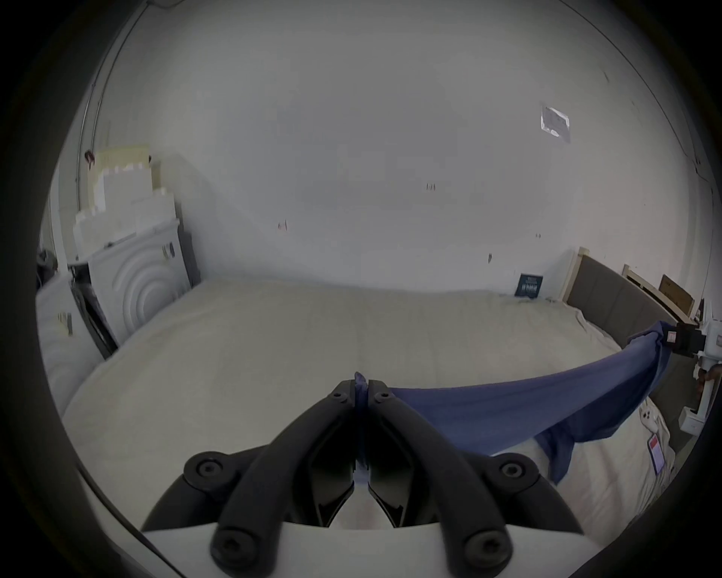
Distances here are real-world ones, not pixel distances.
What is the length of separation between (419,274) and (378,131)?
661mm

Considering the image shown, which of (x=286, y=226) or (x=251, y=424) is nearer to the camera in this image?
(x=251, y=424)

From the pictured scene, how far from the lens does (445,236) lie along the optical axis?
88.4 cm

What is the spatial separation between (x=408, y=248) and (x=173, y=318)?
3.407 ft

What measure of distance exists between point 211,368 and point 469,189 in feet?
3.712

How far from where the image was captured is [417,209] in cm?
84.5

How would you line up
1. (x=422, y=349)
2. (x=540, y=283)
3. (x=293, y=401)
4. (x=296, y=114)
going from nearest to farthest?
(x=293, y=401), (x=422, y=349), (x=296, y=114), (x=540, y=283)

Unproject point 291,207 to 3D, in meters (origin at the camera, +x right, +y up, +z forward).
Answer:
(-0.316, 0.367, 0.881)

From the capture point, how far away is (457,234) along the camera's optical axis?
2.873 ft

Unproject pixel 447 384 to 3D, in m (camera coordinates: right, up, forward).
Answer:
(0.215, -0.238, 0.474)

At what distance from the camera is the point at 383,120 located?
68.3cm

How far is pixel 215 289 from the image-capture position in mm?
851

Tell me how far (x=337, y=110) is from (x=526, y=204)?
0.949 m

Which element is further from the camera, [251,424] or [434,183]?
[434,183]

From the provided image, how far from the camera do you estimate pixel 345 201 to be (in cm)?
85.3

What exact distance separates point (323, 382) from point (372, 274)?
610 millimetres

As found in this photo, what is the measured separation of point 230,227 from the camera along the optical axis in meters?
0.939

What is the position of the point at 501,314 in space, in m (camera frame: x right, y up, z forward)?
(0.590, -0.104, 0.770)

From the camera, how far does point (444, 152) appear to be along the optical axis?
0.721m

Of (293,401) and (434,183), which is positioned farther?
(434,183)

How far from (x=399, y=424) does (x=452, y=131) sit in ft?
3.269

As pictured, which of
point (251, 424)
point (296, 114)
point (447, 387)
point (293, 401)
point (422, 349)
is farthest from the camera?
point (296, 114)

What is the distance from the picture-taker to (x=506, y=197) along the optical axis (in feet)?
2.530
